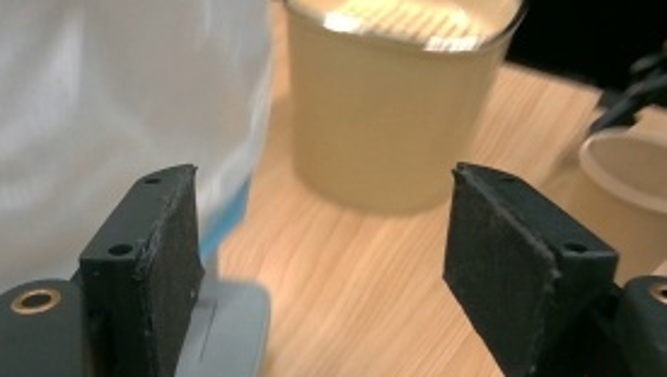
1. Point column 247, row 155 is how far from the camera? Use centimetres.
16.8 cm
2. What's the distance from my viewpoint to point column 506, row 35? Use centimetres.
31.6 cm
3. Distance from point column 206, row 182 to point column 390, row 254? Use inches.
8.4 in
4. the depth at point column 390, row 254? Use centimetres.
34.6 cm
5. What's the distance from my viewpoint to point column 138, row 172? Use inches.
5.0 in
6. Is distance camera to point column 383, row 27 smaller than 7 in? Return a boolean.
false
